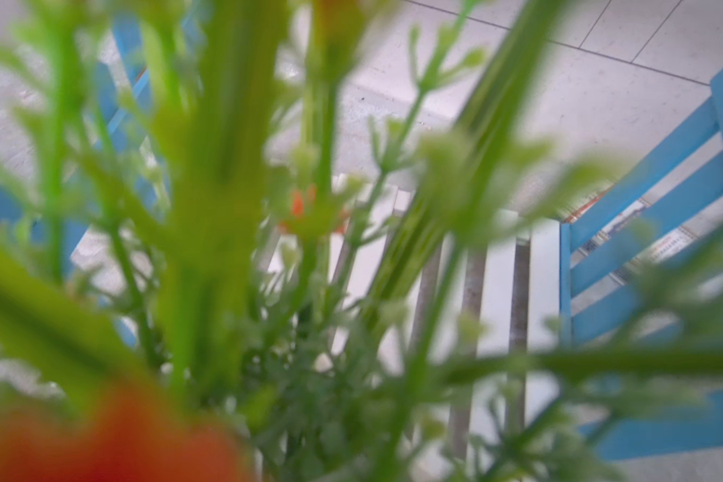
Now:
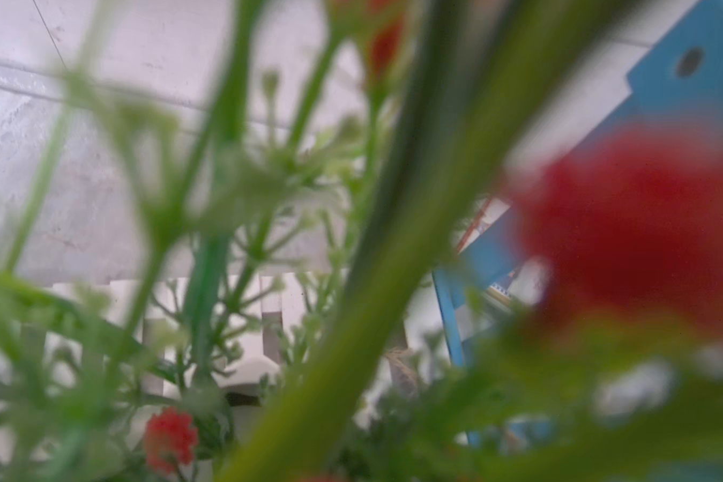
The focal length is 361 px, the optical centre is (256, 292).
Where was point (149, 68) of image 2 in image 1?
[391, 60]
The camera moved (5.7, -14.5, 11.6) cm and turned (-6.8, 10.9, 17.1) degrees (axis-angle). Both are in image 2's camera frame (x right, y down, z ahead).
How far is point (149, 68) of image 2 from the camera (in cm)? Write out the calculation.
Match in image 1: (391, 60)
Lens distortion: small, but non-square pixels can throw off triangulation
Depth ≈ 21.8 cm
